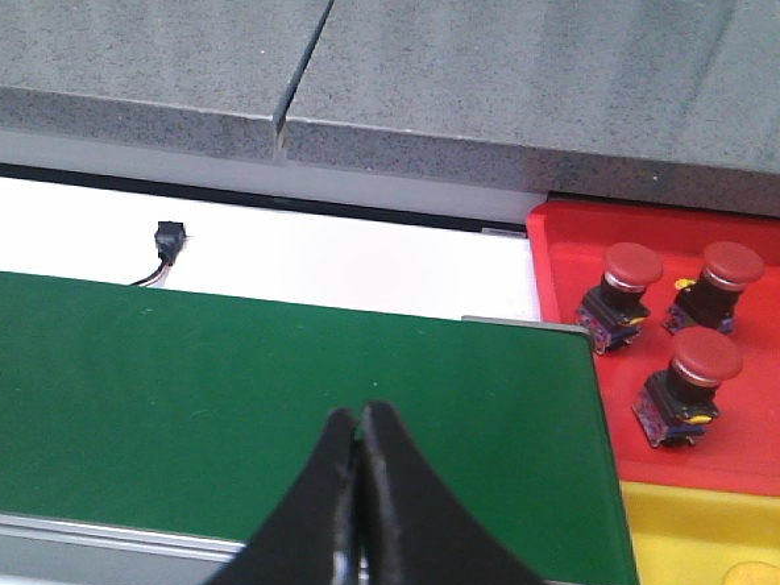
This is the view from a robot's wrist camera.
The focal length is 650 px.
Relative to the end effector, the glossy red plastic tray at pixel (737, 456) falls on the right.
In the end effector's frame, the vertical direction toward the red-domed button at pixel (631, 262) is down.
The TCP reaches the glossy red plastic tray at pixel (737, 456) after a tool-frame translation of 23.4 cm right, 17.5 cm down and 24.7 cm forward.
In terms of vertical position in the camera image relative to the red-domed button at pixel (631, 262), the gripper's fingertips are further down.
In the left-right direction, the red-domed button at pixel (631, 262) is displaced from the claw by 17.5 cm right.
